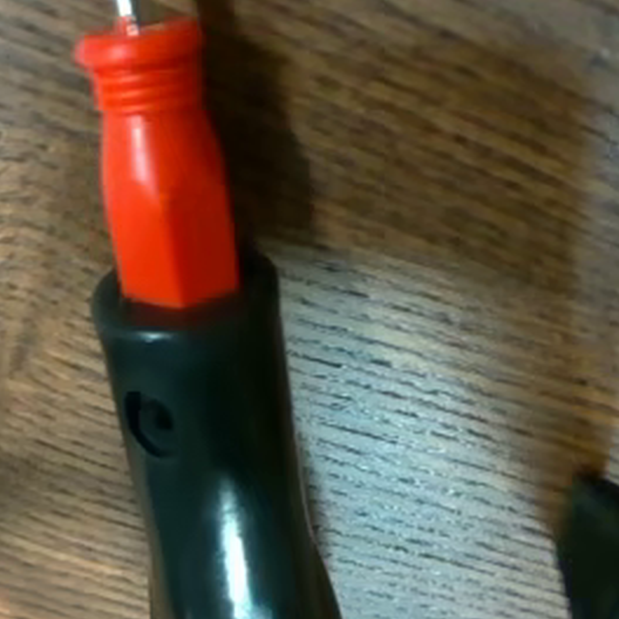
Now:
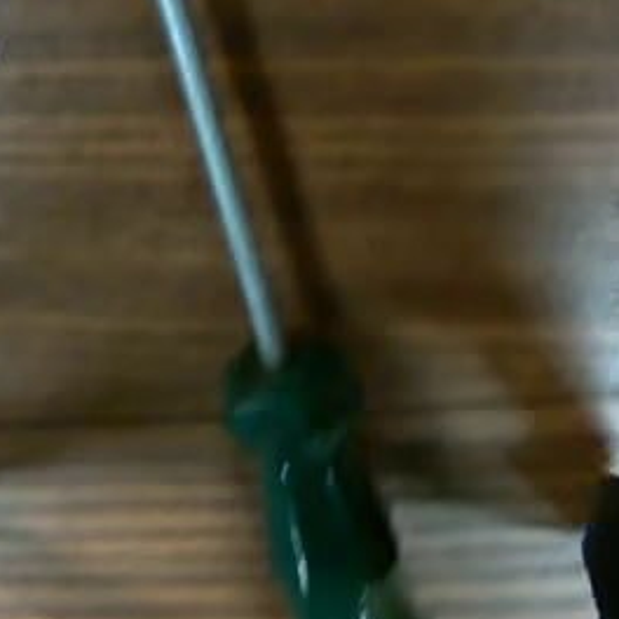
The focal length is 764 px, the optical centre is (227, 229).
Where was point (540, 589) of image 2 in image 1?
out of view
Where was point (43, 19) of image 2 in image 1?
out of view
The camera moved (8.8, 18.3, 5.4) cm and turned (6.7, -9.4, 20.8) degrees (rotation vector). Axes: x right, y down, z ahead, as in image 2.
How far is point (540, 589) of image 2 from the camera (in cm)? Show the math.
Match in image 1: out of view, so can't triangulate
Depth: about 10.3 cm
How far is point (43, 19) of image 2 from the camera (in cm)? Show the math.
Match in image 1: out of view, so can't triangulate
Depth: about 7.9 cm
